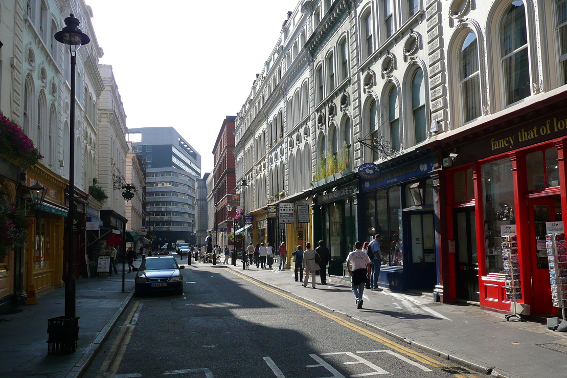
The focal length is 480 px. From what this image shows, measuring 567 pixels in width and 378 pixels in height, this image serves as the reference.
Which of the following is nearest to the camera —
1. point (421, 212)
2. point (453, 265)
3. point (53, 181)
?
point (453, 265)

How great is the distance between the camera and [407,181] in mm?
16038

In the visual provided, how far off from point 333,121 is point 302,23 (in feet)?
31.5

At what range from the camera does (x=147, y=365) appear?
777 cm

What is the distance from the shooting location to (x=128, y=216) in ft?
203

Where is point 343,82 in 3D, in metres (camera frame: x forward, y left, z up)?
(21.88, -2.71, 4.81)

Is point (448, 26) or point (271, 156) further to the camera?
point (271, 156)

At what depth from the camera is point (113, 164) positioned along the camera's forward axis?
40.6 m

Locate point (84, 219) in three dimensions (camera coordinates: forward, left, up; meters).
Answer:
(27.07, 11.08, -1.71)

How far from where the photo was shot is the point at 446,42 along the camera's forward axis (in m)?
13.8

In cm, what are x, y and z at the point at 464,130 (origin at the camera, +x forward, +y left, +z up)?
(1248, -470, 153)

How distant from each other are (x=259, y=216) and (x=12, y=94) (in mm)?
30626

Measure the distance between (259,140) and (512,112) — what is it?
34681 mm

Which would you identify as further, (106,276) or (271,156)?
(271,156)

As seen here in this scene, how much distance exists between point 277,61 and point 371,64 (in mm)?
18606

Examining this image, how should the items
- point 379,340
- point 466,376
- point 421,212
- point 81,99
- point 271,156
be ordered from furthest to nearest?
point 271,156 > point 81,99 > point 421,212 > point 379,340 > point 466,376

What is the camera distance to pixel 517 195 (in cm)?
1093

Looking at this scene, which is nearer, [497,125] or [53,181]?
[497,125]

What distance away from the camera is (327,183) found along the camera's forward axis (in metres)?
23.1

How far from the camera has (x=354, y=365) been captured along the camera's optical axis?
7.38m

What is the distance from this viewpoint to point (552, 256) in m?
9.57

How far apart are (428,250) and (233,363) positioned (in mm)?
10458

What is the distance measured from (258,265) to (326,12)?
66.8 feet
